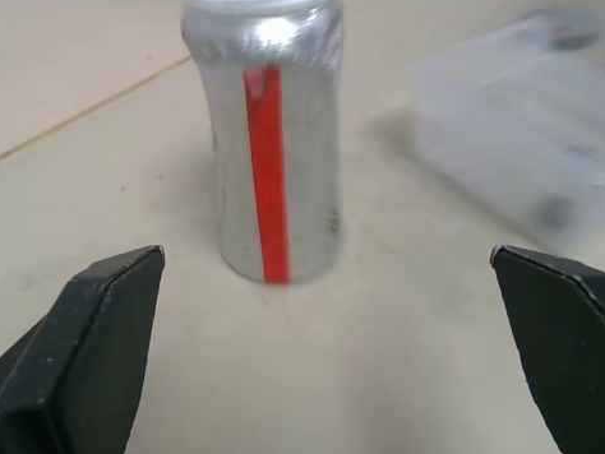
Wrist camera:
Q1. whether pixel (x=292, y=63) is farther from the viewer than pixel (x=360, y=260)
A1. no

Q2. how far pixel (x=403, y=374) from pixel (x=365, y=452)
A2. I'd say 28 mm.

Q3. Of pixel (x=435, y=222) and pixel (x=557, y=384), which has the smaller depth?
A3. Looks like pixel (x=557, y=384).

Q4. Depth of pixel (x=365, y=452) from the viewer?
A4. I'd estimate 137 mm.

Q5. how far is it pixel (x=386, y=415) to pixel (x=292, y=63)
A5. That's roughly 103 mm.

